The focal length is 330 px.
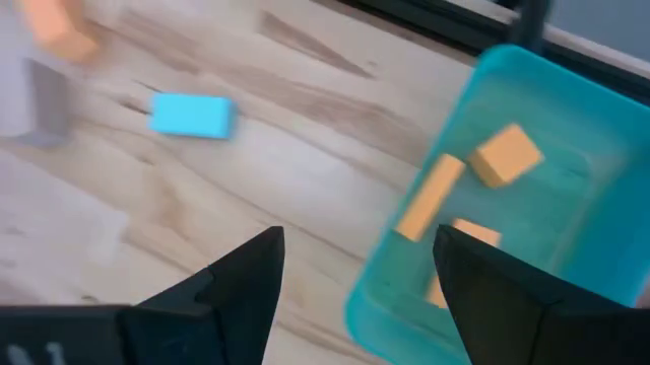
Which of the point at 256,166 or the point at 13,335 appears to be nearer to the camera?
the point at 13,335

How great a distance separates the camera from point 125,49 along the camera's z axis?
278 mm

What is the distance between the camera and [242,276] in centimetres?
7.1

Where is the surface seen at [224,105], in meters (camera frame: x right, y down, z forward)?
(-0.079, -0.060, 0.250)

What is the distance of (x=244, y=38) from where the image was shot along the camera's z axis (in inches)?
10.61

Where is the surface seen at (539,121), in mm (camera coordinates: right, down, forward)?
(154, -47, 239)

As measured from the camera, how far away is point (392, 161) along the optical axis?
250 mm

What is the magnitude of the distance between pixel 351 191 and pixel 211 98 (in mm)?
128

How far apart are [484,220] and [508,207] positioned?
0.063 feet

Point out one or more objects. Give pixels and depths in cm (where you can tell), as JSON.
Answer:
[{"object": "light blue block", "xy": [191, 115], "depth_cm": 25.2}, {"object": "teal tray", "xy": [488, 82]}]

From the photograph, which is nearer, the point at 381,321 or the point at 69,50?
the point at 381,321

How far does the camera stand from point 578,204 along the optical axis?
23.3 cm

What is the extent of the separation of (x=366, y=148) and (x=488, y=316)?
0.610ft

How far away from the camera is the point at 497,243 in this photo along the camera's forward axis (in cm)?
23.7

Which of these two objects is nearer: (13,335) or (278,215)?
(13,335)

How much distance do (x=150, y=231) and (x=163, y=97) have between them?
4.18 inches

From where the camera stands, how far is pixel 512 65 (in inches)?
7.70

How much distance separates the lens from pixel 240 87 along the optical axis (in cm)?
26.6
